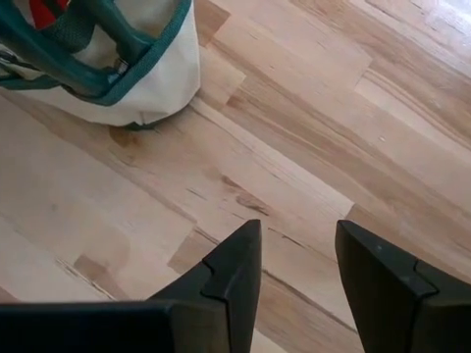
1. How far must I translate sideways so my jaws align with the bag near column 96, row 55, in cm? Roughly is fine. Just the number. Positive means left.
10
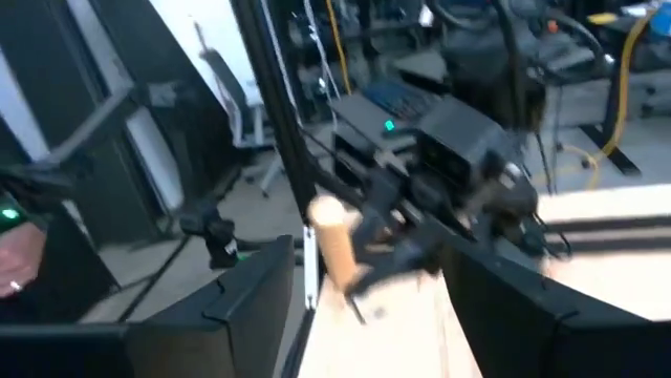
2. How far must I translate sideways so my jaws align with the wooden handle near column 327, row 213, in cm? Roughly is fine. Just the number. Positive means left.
2
